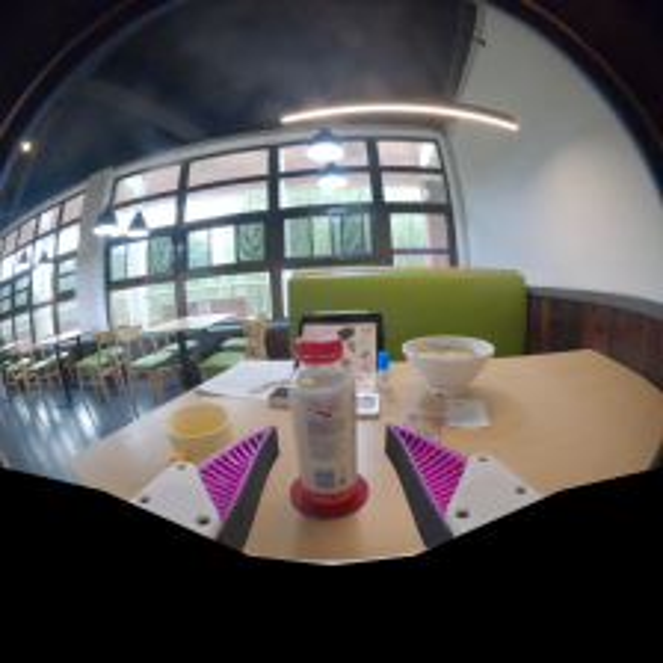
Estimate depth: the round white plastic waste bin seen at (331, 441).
not in view

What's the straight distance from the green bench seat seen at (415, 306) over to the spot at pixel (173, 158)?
approx. 3.54 metres

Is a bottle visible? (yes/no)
yes

